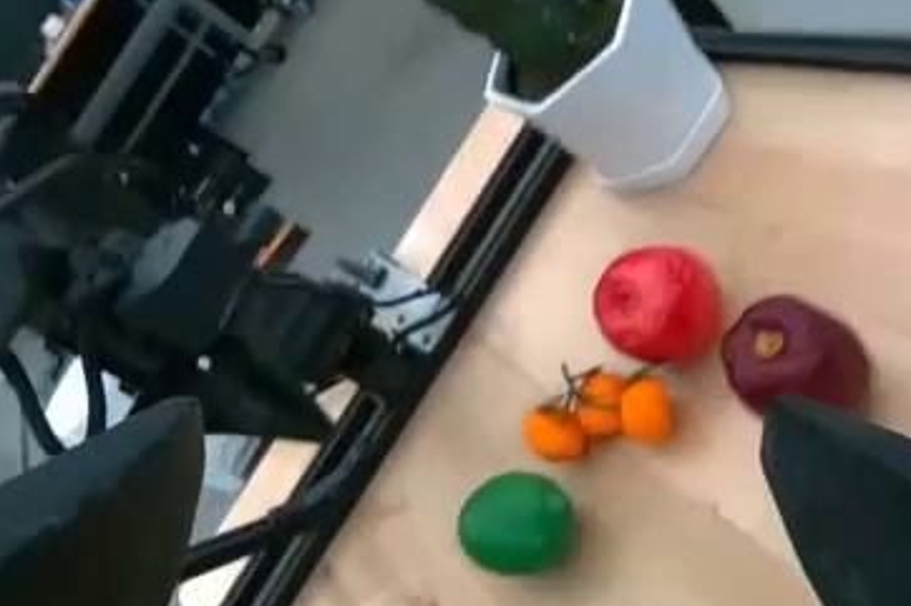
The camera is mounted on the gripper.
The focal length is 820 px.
How far away along the pointing direction is the large red apple located at (655, 297) from the gripper fingertips? Round it. Answer: 37 centimeters forward.
Figure out whether the large red apple located at (655, 297) lies left or right of the hand. Answer: Right!
